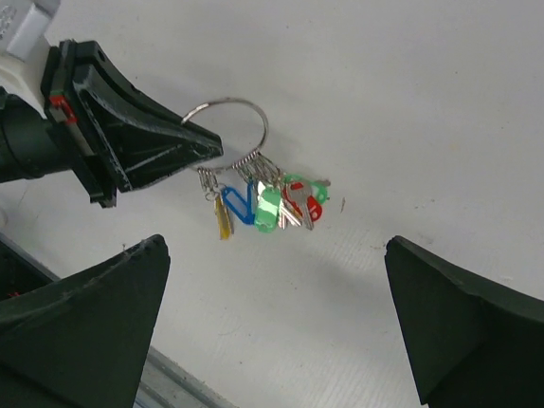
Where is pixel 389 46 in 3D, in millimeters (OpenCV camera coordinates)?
(126, -169, 387)

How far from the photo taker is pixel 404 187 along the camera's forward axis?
358 mm

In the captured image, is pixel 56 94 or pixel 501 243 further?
pixel 501 243

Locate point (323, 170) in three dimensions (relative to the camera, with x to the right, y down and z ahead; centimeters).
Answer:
(5.4, -3.5, 38.7)

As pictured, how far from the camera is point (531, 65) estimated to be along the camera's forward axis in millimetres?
340

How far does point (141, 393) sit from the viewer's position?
0.410 m

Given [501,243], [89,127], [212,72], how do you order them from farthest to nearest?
1. [212,72]
2. [501,243]
3. [89,127]

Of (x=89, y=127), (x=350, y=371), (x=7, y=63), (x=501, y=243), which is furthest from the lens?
(x=350, y=371)

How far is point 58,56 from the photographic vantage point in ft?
0.778

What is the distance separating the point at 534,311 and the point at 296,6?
44.0 cm

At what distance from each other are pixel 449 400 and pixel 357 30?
394 millimetres

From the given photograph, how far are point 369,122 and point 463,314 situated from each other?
318 mm

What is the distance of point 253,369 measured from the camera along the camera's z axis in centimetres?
37.4

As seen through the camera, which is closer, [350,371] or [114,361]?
[114,361]

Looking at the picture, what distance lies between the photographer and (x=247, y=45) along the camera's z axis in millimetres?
442

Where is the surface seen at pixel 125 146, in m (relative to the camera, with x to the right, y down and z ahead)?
(-0.107, -0.042, 0.270)

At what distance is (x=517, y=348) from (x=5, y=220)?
61.0 cm

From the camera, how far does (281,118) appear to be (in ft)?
1.350

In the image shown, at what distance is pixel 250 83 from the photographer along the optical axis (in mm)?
431

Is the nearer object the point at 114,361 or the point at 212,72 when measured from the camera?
the point at 114,361

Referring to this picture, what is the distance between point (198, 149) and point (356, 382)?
0.256 metres

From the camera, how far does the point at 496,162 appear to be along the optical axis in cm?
33.6

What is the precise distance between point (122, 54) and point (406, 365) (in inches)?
19.98
